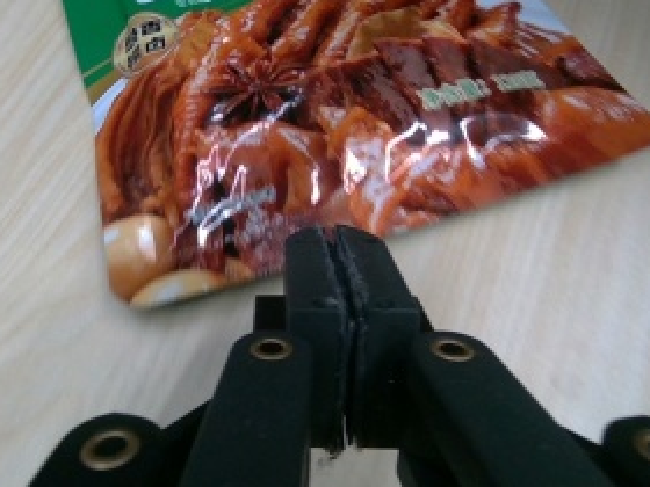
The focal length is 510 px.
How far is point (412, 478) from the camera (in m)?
0.072
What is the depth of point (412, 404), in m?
0.073
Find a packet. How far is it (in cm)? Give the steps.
Position in the image: (365, 93)
Edge pixels: (98, 133), (583, 48)
Size in pixels = √((583 - 98)² + (133 - 48)²) = 492 px
Actual size ≈ 15.8 cm
Depth = focal length · actual size / size in pixels = 510 · 15.8 / 492 = 16.4 cm
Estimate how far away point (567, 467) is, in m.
0.050
